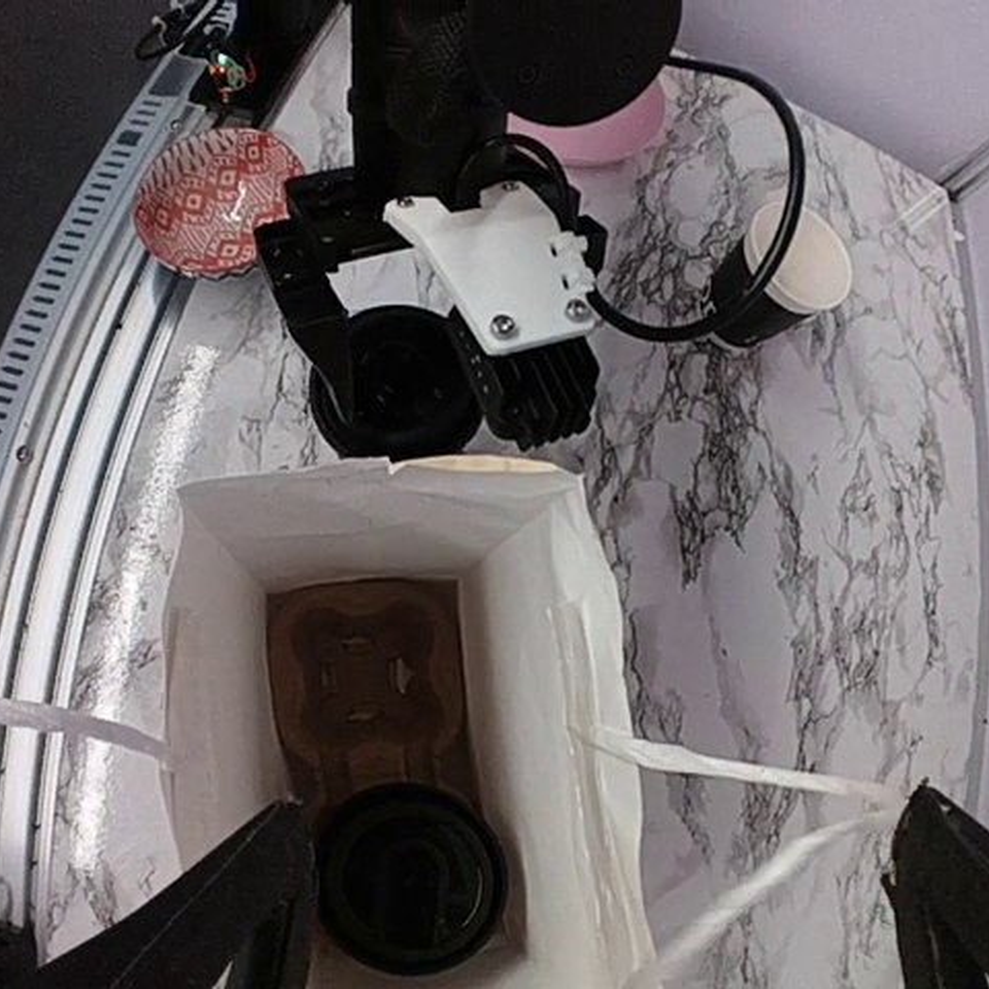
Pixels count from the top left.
<question>Where's the black lid at (413, 866) relative to the claw, left or right?</question>
<answer>left</answer>
<question>Forward gap along the gripper's pointing direction between gripper tips and the black lid at (413, 866) (millimetres)? Just the number.</question>
<answer>111</answer>
